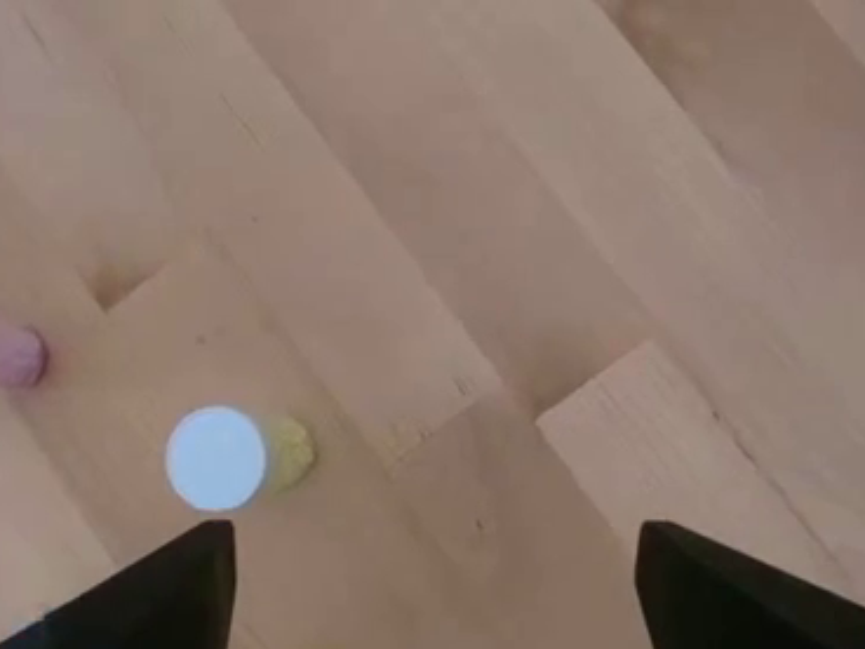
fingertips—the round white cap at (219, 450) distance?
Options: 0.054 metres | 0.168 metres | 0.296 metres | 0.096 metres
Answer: 0.096 metres
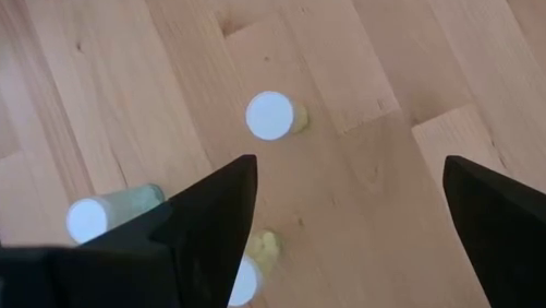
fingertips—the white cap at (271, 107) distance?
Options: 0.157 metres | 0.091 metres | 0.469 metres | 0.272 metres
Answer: 0.091 metres
